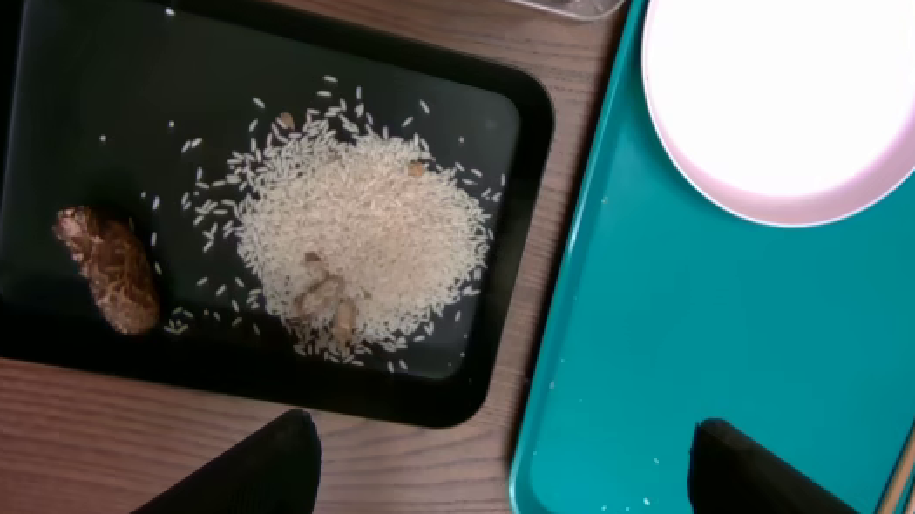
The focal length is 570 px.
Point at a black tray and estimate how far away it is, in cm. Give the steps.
Position in the image: (89, 65)
Edge pixels: (191, 386), (256, 1)
Size in pixels = sqrt((256 - 191)**2 + (386 - 1)**2) = 390 px
Physical size ~ 20.0 cm
Distance from the camera = focal length * physical size / size in pixels = 570 * 20.0 / 390 = 29.2 cm
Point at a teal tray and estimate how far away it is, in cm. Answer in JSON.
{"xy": [771, 328], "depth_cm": 35.1}
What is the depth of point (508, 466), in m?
0.346
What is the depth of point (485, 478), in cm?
34.5
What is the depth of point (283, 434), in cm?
8.2
